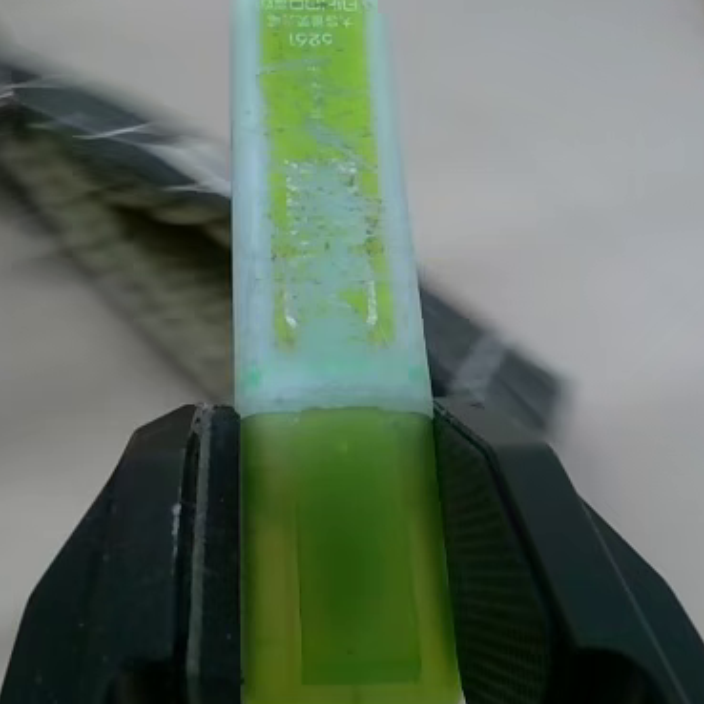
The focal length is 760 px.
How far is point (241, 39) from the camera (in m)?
0.120
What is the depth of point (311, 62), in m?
0.117
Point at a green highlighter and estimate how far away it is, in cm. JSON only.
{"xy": [346, 611], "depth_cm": 8.2}
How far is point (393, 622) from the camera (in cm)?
8.2
